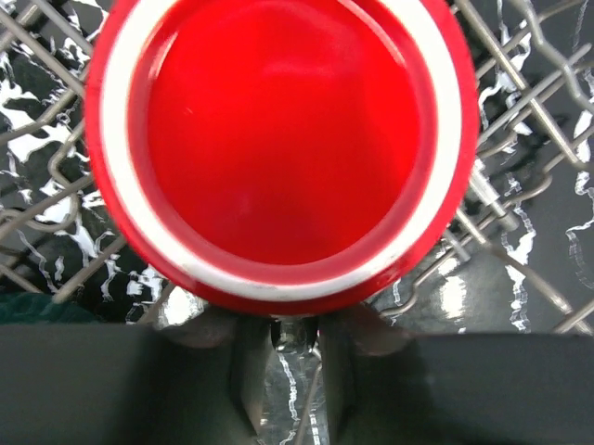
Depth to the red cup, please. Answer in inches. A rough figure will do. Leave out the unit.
3

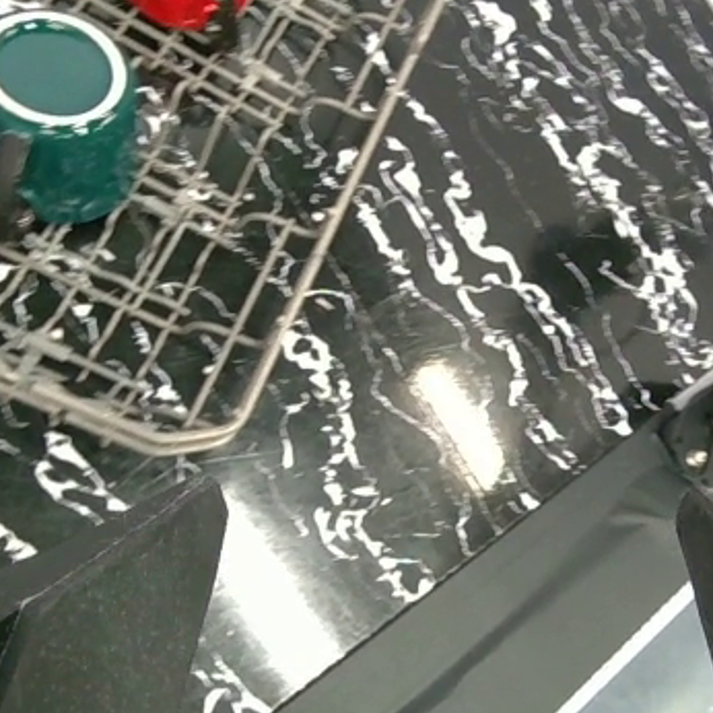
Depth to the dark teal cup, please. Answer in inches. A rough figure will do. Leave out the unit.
16

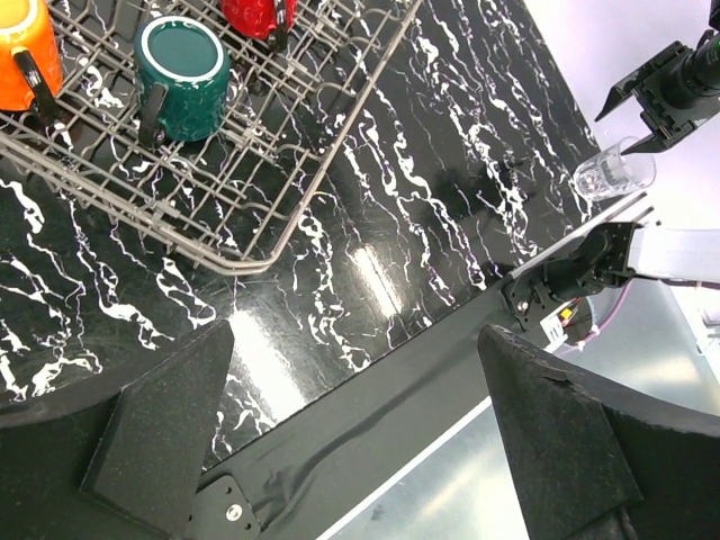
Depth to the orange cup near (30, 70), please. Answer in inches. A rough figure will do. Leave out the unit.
14

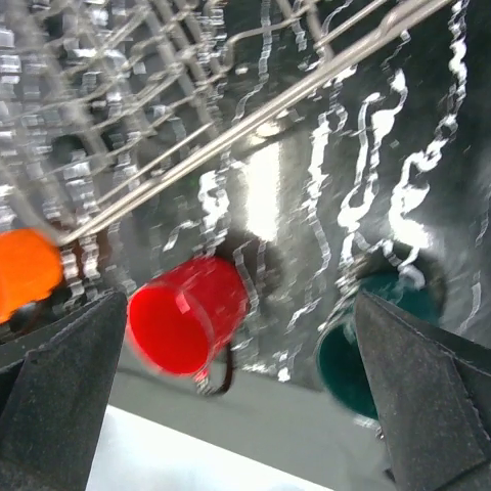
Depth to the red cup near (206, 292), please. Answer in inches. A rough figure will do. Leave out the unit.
13

